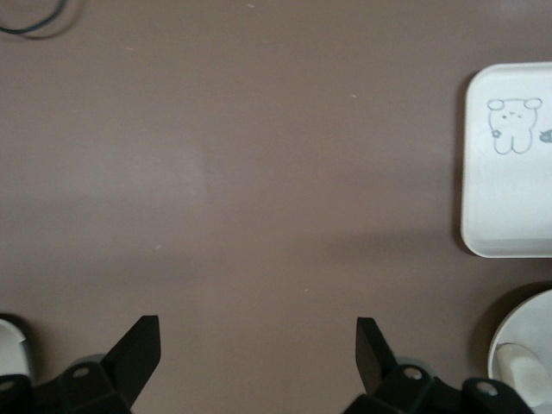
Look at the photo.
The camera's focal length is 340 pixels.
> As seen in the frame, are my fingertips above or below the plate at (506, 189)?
below
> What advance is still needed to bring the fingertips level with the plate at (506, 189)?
23.7cm
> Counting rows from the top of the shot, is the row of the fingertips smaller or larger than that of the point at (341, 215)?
larger
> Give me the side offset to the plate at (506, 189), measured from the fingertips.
28.1cm to the right
